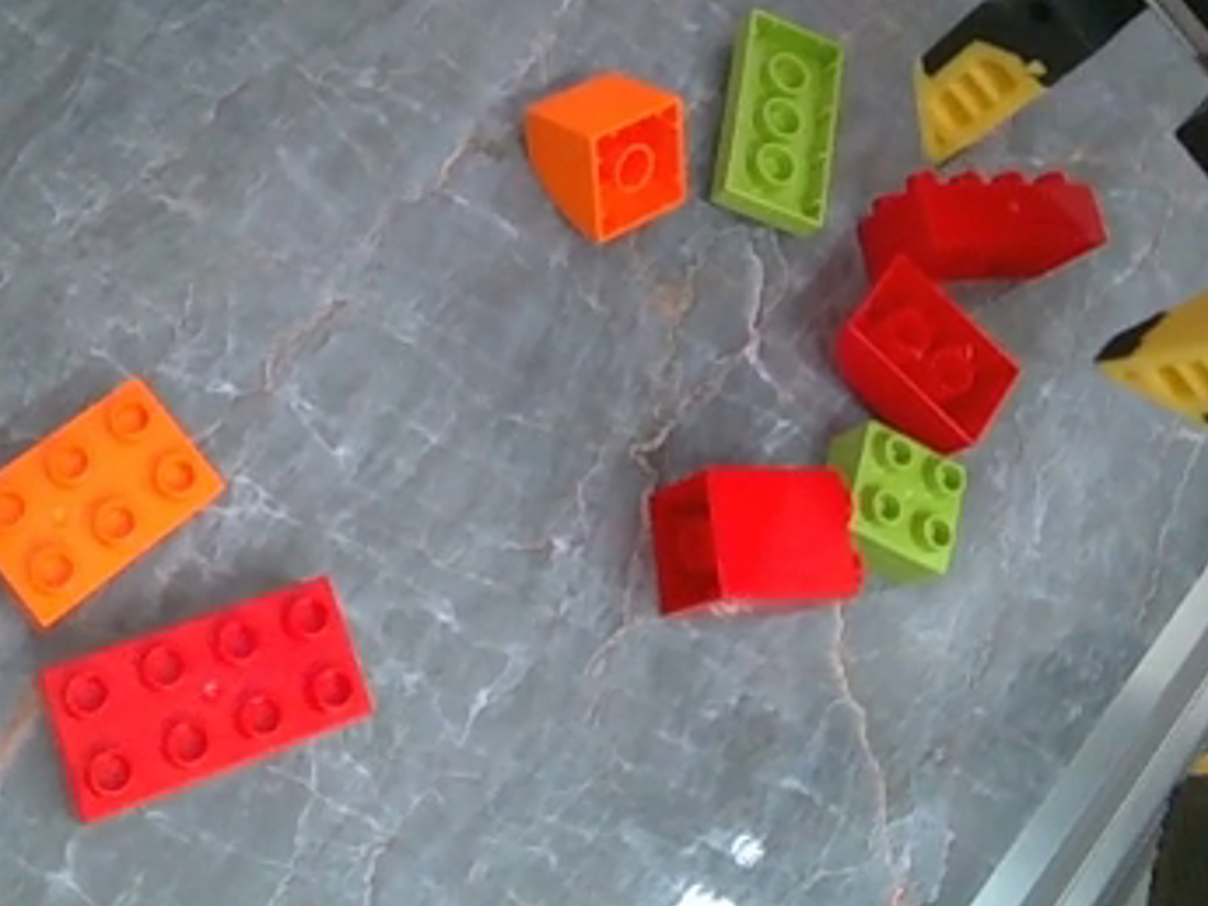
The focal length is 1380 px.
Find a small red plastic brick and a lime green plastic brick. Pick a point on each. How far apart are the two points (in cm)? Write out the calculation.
Small red plastic brick: at (155, 715), depth ≈ 28.1 cm
Lime green plastic brick: at (786, 85), depth ≈ 41.3 cm
Difference across the image ≈ 21.8 cm
Depth difference = 41.3 − 28.1 = 13.2 cm
Total distance = √(difference across the image² + depth difference²) = √(21.8² + 13.2²) = 25.5 cm
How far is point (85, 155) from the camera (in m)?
0.337
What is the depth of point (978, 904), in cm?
34.9
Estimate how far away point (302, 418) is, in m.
0.333
